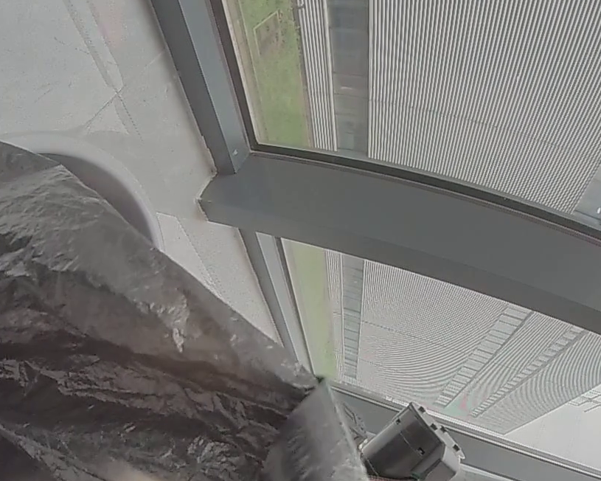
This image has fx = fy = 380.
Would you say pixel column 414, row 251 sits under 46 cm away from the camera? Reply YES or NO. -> NO.
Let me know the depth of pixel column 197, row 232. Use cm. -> 76.4 cm from the camera.
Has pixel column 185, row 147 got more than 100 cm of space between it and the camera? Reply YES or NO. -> NO.
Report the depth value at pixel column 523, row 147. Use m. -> It's 0.575 m away.
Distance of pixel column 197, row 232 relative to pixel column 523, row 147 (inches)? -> roughly 23.6 in
